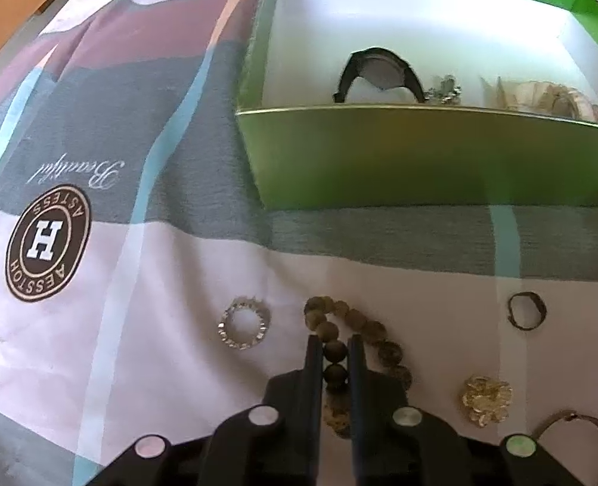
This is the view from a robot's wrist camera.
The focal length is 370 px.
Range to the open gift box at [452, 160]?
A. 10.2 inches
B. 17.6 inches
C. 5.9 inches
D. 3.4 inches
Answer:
C
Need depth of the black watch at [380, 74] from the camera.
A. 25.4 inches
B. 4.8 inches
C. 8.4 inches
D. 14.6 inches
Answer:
C
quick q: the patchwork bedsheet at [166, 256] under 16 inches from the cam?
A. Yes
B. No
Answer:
A
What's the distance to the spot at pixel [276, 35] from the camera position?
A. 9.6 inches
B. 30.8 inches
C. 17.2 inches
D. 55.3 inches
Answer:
A
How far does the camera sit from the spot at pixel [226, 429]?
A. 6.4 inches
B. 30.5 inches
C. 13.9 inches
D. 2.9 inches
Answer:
D
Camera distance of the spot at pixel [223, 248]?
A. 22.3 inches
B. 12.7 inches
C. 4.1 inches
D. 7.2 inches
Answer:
D
